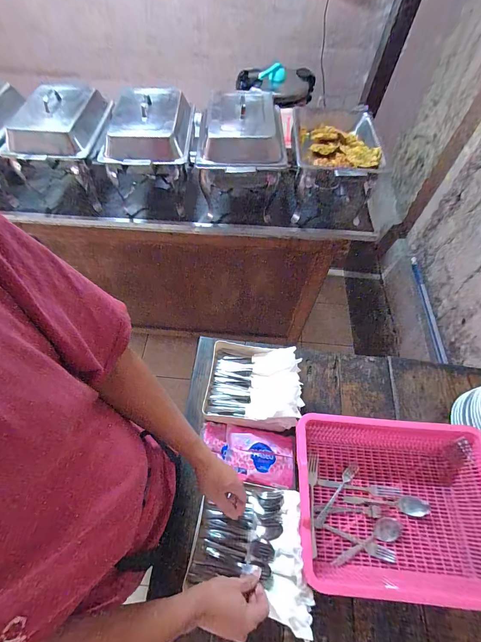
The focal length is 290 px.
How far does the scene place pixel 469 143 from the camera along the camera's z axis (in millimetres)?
1447

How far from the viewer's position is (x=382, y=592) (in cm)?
43.9

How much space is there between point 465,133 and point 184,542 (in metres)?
2.122

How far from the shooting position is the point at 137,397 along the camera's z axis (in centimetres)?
41.6

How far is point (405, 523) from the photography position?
22.87 inches

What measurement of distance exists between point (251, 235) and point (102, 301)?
72.4cm

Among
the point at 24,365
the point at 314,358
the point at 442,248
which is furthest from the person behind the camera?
the point at 442,248

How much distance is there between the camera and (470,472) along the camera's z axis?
0.591 meters

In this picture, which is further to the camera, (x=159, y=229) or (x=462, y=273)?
(x=462, y=273)

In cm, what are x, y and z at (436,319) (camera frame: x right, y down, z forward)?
(100.6, 1.8, 158.3)

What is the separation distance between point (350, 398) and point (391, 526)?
295 millimetres

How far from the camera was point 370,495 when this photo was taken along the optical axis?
60.7cm

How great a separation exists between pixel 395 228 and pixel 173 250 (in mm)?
1536

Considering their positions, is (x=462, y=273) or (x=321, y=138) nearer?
(x=321, y=138)

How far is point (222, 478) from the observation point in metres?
0.472

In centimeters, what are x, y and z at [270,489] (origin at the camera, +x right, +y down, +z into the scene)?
(6.1, 36.6, 57.4)

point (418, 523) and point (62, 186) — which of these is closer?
point (418, 523)

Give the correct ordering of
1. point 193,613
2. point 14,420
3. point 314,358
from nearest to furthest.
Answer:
point 14,420
point 193,613
point 314,358

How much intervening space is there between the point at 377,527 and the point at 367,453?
0.495 feet

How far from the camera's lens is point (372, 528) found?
1.880 ft

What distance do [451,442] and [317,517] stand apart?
0.340 meters

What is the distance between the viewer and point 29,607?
0.191 meters

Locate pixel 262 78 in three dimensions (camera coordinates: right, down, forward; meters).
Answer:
(0.097, -1.263, 1.735)
